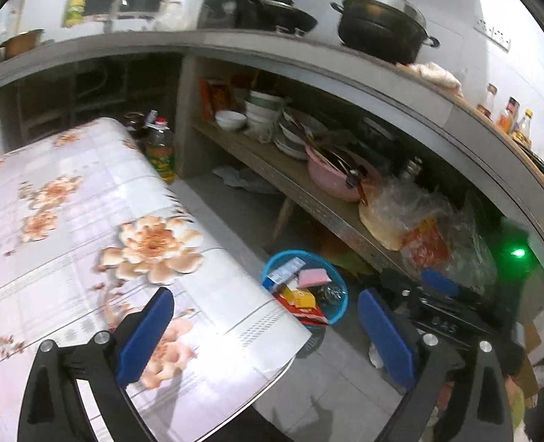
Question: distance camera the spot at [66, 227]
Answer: 0.217 metres

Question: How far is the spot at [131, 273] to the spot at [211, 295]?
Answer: 0.094 metres

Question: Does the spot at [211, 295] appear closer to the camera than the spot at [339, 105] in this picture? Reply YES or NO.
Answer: YES

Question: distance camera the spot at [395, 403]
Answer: 0.530 metres

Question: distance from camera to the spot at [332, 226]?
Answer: 0.633 metres

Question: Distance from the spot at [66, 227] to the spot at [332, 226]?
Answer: 0.614 metres

